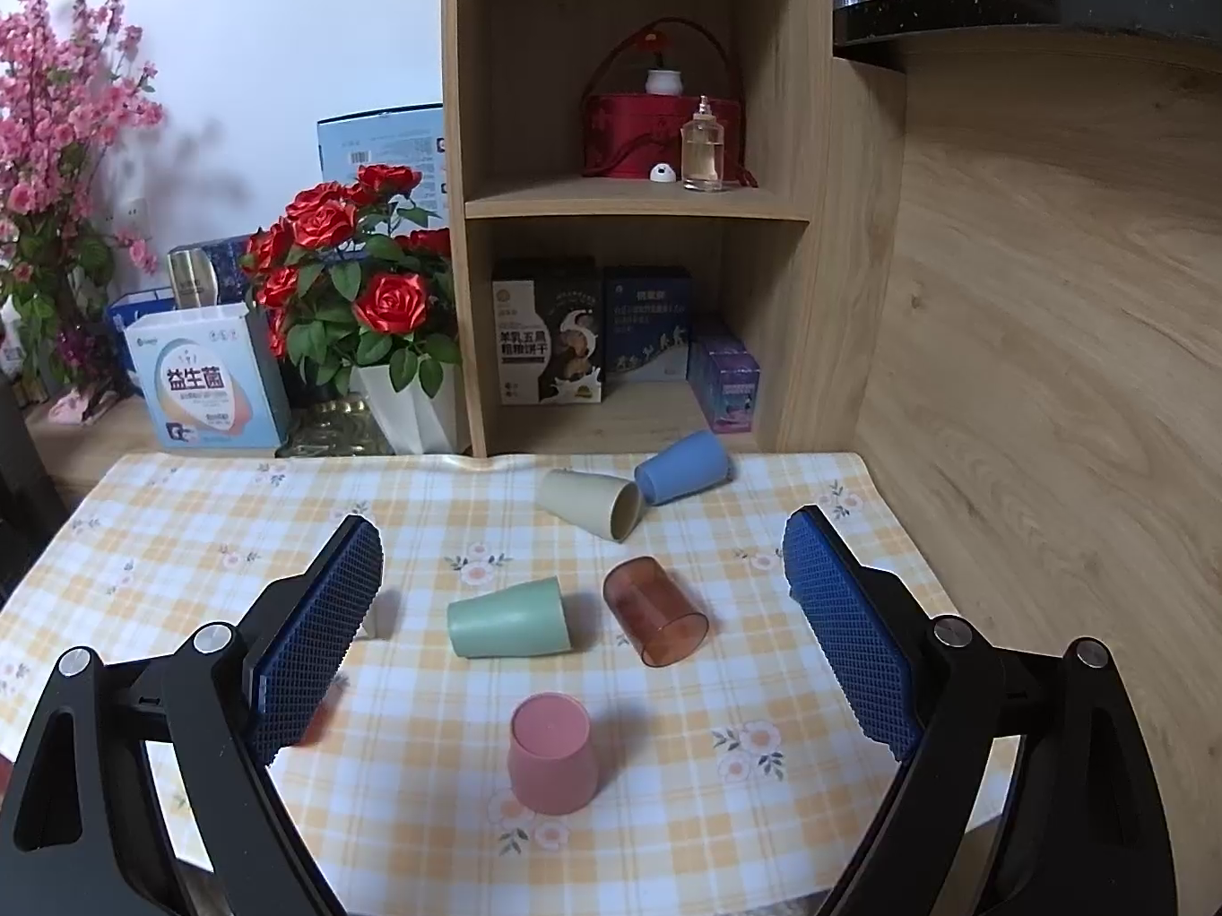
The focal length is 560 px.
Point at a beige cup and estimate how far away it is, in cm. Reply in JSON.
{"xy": [592, 504], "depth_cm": 60.0}
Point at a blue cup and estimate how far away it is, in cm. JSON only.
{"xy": [683, 468], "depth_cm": 66.2}
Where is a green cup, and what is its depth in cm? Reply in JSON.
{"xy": [508, 620], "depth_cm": 44.9}
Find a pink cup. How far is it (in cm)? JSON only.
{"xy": [551, 755], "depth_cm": 29.1}
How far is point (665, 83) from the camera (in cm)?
73.7
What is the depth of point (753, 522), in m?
0.640
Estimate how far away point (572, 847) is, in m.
0.300
